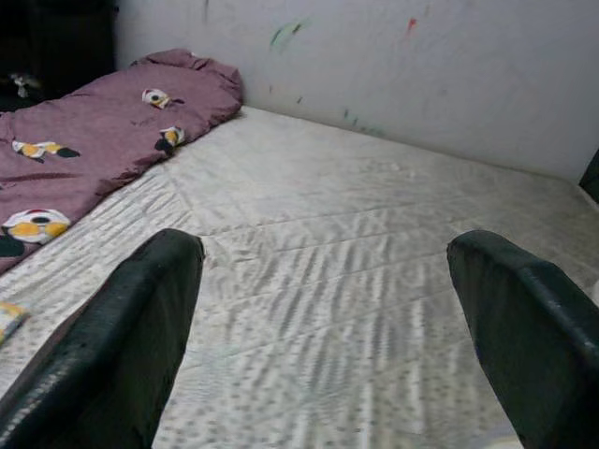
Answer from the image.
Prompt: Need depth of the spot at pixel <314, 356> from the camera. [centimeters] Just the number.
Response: 52.6

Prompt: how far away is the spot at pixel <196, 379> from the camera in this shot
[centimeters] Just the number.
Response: 47.0

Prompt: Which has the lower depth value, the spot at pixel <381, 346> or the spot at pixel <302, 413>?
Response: spot at pixel <302, 413>

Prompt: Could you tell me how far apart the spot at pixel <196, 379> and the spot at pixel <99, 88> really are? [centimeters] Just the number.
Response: 112.3

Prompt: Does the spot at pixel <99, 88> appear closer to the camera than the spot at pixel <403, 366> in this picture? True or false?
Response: false

